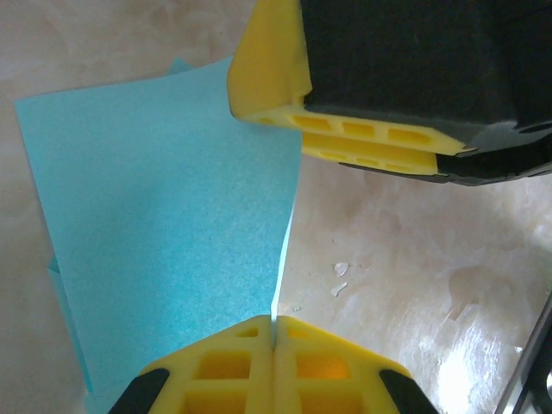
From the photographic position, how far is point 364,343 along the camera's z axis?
0.554 ft

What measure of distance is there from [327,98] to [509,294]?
0.808 ft

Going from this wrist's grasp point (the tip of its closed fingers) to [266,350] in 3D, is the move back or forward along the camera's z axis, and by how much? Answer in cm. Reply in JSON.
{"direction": "back", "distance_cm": 2.2}

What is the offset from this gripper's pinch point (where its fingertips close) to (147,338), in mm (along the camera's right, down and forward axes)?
(-45, 12, 27)

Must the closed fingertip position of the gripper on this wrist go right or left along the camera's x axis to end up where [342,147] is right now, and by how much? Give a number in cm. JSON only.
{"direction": "right", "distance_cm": 2.2}

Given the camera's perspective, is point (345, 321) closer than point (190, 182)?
No

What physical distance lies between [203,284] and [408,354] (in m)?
0.123

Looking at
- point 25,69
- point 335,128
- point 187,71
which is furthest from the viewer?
point 187,71

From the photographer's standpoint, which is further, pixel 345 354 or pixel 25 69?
pixel 25 69

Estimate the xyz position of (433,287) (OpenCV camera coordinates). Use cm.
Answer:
(9.6, 4.6, 19.9)

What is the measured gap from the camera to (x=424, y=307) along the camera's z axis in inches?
7.60

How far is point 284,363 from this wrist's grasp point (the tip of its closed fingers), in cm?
2.7

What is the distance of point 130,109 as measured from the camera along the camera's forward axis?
12.8 centimetres

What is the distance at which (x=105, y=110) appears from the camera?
0.407 feet

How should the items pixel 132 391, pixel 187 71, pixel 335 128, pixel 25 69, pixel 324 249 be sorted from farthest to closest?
1. pixel 324 249
2. pixel 187 71
3. pixel 25 69
4. pixel 335 128
5. pixel 132 391

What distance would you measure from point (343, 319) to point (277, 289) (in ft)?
0.134

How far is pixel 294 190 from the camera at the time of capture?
6.24 inches

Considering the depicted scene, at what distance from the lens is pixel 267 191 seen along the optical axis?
0.496 ft

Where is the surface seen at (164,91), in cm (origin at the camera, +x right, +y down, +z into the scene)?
(-4.2, -4.7, 13.5)

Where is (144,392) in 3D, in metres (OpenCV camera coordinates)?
(-0.022, 0.031, 0.058)

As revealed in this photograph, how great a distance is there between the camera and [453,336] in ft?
0.663

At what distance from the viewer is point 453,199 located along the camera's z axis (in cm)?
21.9

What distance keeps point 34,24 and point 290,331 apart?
13.2cm

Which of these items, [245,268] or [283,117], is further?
[245,268]

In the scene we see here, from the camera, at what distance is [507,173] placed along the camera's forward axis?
0.326ft

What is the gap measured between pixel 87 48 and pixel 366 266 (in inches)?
6.13
